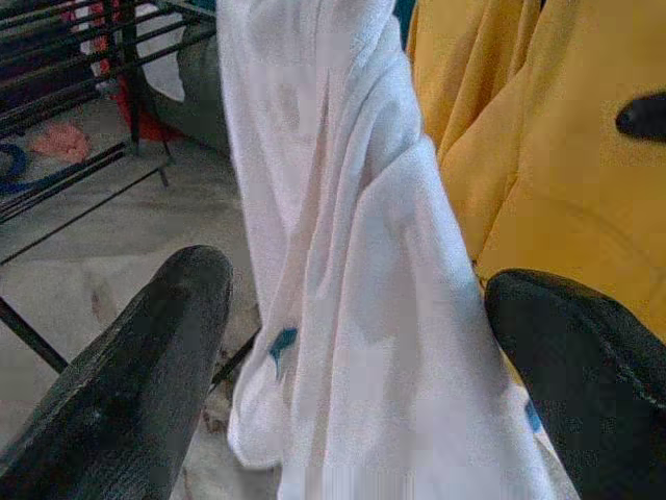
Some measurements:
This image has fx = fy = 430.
Tell me how far into the scene the point at column 440, row 302 sits, measured from the camera. Roughly is fine. Spell it out. -> ten centimetres
How far away from the viewer does the point at column 426, row 400 sit? Roughly is fine. Spell it out. -> eleven centimetres
I want to know how far the point at column 446, row 396 is from the camera. Roughly is fine. Spell it out. -> ten centimetres
Where along the depth axis is the point at column 357, row 186, counting from the camera? Roughly is fine. Spell it out. -> eleven centimetres
How far is the point at column 440, row 319 from me, looking through this camera? Roughly is fine. Spell it out. -> ten centimetres
